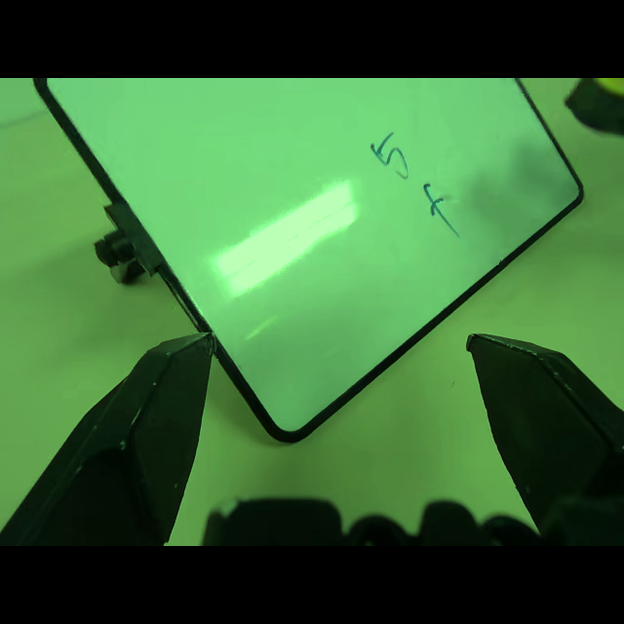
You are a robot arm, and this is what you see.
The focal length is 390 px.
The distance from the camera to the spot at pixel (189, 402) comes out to 8 cm.
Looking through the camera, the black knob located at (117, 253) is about 16 cm away.
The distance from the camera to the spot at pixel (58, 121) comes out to 16 cm.
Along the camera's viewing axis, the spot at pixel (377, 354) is 19 cm out.
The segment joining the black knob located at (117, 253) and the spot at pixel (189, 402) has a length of 10 cm.
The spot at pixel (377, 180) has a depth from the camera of 21 cm.
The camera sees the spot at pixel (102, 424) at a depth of 6 cm.
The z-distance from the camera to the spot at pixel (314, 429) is 18 cm.
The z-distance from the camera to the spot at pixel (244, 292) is 18 cm.
